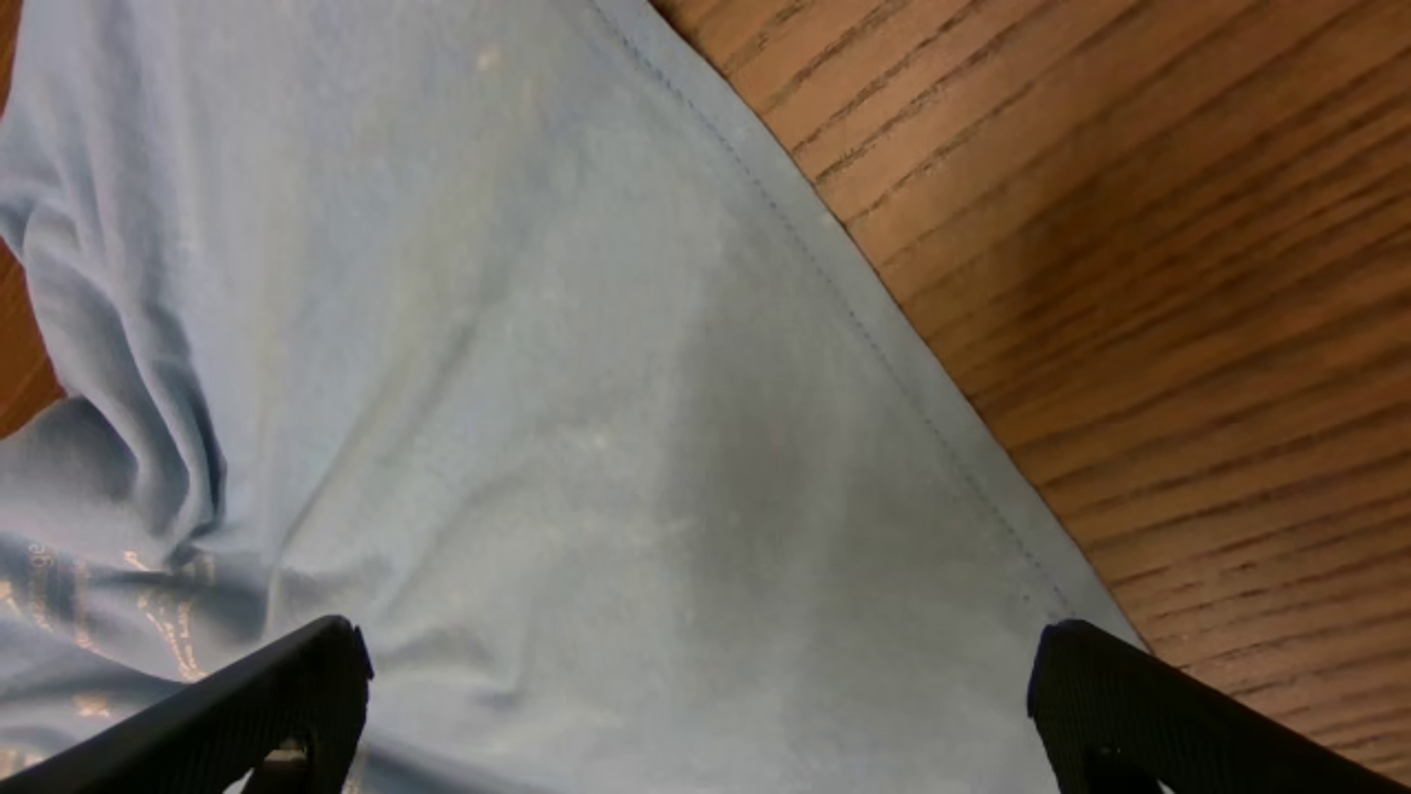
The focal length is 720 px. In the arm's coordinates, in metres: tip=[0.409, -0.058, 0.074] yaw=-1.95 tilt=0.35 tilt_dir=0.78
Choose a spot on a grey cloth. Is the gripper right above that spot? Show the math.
Grey cloth: at (516, 400)
Spot straight below the gripper: (811, 447)
Gap right in the image: about -0.081 m
Gap up in the image: about 0.003 m
Image right, in the arm's axes = (cos(yaw), sin(yaw)) = (cos(-1.95), sin(-1.95)) = (-0.370, -0.929)
Image up, in the arm's axes = (-sin(yaw), cos(yaw)) = (0.929, -0.370)
Move = gap right * image right + gap up * image up = -0.081 * (-0.370, -0.929) + 0.003 * (0.929, -0.370) = (0.033, 0.074) m
New position = tip + move = (0.409, -0.058) + (0.033, 0.074) = (0.442, 0.016) m
Length of the move = sqrt(0.033^2 + 0.074^2) = 0.081 m
Lined up (within 0.02 m)? 0.081 >= 0.02, so no
